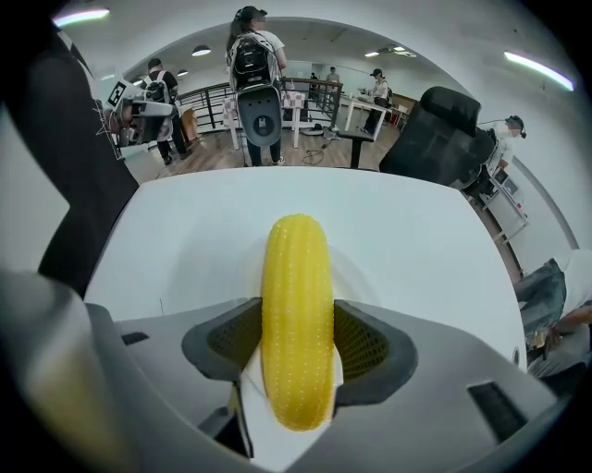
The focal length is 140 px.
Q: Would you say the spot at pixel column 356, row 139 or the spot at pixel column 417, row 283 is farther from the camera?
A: The spot at pixel column 356, row 139
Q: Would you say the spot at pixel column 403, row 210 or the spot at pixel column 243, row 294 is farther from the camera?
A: The spot at pixel column 403, row 210
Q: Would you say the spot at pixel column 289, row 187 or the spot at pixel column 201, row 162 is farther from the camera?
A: The spot at pixel column 201, row 162
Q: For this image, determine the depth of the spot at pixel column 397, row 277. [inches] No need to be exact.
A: 6in
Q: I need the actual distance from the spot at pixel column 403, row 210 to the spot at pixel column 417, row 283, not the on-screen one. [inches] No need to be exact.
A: 5in
